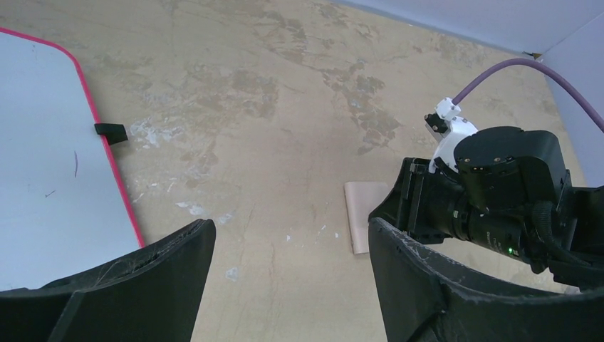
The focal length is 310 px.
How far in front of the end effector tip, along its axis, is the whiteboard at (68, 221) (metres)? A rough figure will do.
0.07 metres.

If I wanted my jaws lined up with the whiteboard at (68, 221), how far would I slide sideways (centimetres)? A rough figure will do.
Left: 21 centimetres.

